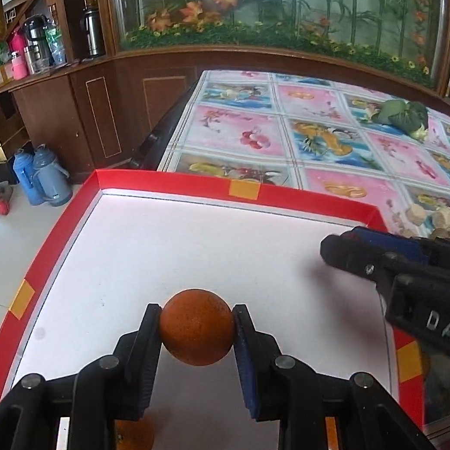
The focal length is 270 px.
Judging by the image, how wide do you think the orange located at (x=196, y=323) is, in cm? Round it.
3cm.
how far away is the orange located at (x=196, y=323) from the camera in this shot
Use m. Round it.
0.10m.
